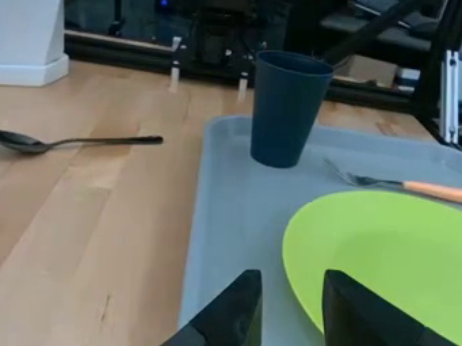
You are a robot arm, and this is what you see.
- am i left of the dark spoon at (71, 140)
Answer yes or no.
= no
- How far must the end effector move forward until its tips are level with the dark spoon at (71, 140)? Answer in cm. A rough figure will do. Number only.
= 35
